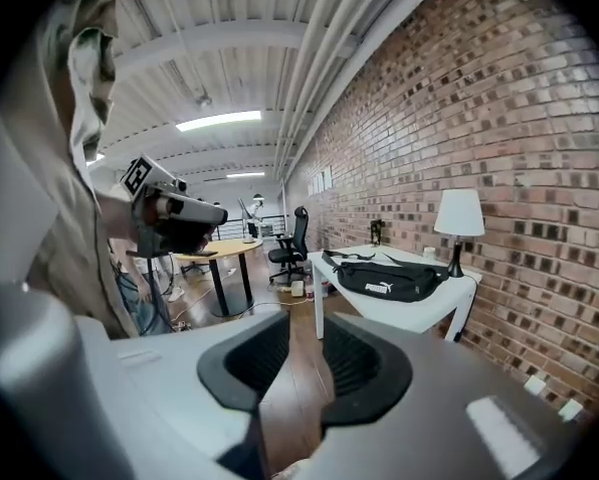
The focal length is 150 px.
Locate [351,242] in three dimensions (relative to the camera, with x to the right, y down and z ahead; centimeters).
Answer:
(57.3, 2.3, 162.3)

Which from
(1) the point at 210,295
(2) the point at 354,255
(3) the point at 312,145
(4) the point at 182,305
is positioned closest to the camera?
(2) the point at 354,255

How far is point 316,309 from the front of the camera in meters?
1.156

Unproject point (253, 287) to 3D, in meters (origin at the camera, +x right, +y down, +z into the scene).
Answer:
(-0.714, 0.735, 2.264)

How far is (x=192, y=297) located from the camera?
6.484 feet

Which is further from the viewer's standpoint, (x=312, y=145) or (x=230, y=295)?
(x=312, y=145)

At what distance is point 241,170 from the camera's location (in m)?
4.947

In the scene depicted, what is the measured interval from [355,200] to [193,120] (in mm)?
2359

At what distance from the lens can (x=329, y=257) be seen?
83.2 cm

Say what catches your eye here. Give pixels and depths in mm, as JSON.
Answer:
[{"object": "bag", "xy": [389, 280], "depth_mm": 472}]

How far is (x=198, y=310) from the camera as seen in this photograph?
1658 mm

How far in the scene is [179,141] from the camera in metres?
2.846

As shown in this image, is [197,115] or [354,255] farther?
[197,115]

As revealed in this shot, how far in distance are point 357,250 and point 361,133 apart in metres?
1.060

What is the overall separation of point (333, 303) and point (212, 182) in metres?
5.579

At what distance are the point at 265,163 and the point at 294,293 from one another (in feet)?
14.781

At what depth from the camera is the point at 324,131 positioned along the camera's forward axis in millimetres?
1950

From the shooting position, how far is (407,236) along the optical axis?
862mm
